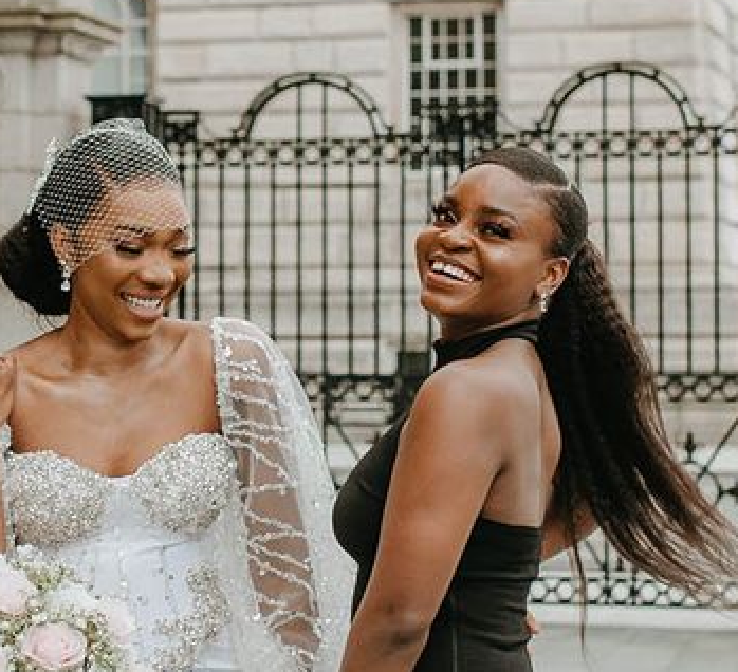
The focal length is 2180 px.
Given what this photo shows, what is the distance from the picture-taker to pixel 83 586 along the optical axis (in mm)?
3765

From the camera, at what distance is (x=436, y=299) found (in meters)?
3.85

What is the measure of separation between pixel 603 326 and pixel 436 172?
24.8 metres

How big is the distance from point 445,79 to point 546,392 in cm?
2578

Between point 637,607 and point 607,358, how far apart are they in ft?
30.1

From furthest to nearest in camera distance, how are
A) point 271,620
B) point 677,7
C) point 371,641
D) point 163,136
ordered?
point 677,7 → point 163,136 → point 271,620 → point 371,641

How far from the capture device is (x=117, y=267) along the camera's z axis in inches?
161

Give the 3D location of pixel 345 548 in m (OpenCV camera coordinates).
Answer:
(-0.04, 0.38, 3.95)

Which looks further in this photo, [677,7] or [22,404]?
[677,7]

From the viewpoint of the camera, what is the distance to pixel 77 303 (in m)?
4.16

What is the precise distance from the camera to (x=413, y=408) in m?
3.67

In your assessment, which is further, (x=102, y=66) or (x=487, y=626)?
(x=102, y=66)

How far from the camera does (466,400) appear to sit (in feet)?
11.9

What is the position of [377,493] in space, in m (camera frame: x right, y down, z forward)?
(0.01, 0.28, 3.83)

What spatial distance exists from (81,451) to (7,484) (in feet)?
0.51

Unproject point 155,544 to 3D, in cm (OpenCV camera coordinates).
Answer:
(-41, 40, 414)

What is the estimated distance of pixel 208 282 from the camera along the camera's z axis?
88.5 ft

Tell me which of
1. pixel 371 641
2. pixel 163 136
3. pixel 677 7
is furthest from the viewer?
pixel 677 7

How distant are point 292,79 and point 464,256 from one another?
9903 millimetres

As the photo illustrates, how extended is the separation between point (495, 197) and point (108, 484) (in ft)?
2.98

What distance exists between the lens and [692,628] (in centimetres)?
1263

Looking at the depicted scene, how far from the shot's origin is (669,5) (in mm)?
28660

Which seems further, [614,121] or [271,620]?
[614,121]
